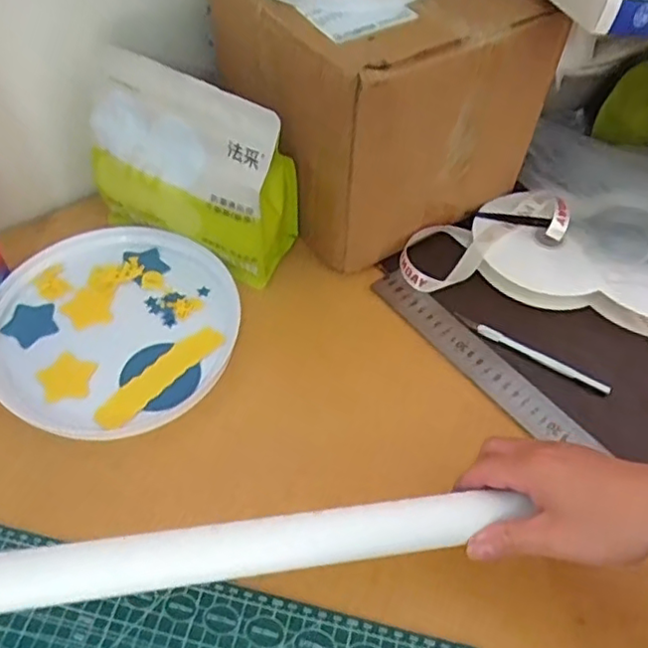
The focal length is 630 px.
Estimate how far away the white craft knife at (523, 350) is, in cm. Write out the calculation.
Opposite edges: (456, 316), (610, 393)
Real size across the view: about 15.1 cm
Apparent size = sqrt((610 - 456)^2 + (393 - 316)^2) = 172 px
Distance from the camera = focal length * real size / apparent size = 630 * 15.1 / 172 = 55.3 cm
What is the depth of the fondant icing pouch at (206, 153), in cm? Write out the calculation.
Opposite edges: (89, 122), (298, 213)
Real size across the view: about 19.7 cm
Apparent size = sqrt((298 - 89)^2 + (213 - 122)^2) = 228 px
Distance from the camera = focal length * real size / apparent size = 630 * 19.7 / 228 = 54.4 cm
